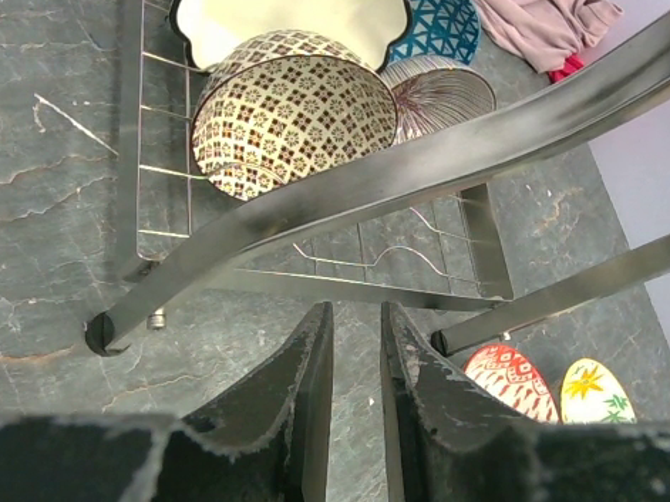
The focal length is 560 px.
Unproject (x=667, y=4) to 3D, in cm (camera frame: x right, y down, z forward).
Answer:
(49.7, -36.8, 79.0)

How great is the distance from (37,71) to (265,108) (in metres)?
0.143

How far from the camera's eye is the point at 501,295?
0.518 meters

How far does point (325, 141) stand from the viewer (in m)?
0.313

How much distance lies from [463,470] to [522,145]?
135 mm

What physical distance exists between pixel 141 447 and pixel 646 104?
0.154 m

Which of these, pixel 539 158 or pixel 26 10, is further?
pixel 26 10

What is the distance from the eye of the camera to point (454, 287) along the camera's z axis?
1.625 ft

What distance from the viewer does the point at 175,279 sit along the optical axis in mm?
230

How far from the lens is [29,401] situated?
0.268 m

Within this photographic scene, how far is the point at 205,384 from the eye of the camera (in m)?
0.323

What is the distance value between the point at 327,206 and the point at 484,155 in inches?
2.09

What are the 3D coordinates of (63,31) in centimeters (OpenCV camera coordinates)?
(-16.9, -13.7, 34.9)

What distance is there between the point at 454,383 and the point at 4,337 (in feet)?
0.831

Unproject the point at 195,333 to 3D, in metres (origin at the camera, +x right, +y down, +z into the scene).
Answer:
(-0.081, 0.048, 0.331)

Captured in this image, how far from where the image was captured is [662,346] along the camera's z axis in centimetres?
72.5

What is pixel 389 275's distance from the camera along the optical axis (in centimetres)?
45.0

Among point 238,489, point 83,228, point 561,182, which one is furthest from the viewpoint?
point 561,182

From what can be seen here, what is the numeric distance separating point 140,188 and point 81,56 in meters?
0.094

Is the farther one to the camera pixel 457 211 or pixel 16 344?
pixel 457 211

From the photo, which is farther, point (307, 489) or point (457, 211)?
point (457, 211)

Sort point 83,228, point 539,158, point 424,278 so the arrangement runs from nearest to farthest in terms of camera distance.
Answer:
point 539,158
point 83,228
point 424,278

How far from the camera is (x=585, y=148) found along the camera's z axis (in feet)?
2.666
